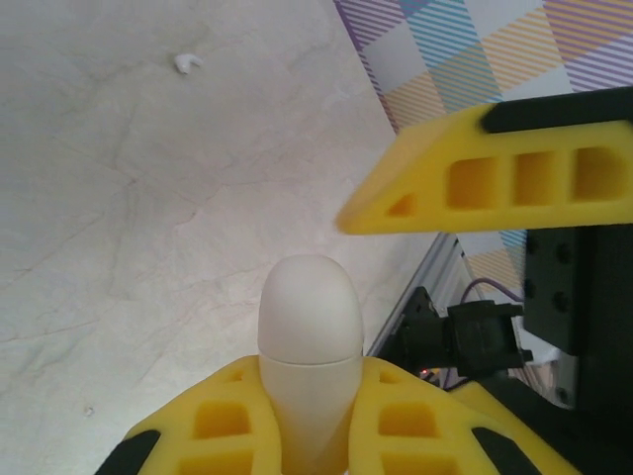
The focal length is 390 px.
Find how much deeper the spot at (199, 267) is than the spot at (457, 193) in this image. Reply in plain English.
The camera's distance to the spot at (199, 267) is greater than its distance to the spot at (457, 193) by 23.4 centimeters.
I need the actual distance from the spot at (585, 288) to the spot at (199, 267), not the on-screen one. Reply in plain English.
Straight-line distance, the spot at (585, 288) to the spot at (199, 267): 26.7 centimeters.
Relative to the camera, is the spot at (126, 293) nearer than the spot at (193, 150)? (yes/no)
yes
Looking at this photo, what's the depth of the spot at (585, 288)? Reply in plain English.
Seen from the camera, the spot at (585, 288) lies at a depth of 11.7 centimeters.
Give me the depth of the spot at (158, 82). Reply in plain English.
From where the picture was taken, the spot at (158, 82) is about 33.5 centimeters away.
Depth of the spot at (113, 99) from the viewer? Reply in plain English.
In camera coordinates, the spot at (113, 99) has a depth of 29.9 centimeters.
how far apart the spot at (193, 150) and the spot at (126, 293)
Reply in plain English.
Straight-line distance, the spot at (193, 150) to the spot at (126, 293): 14.0 centimeters.
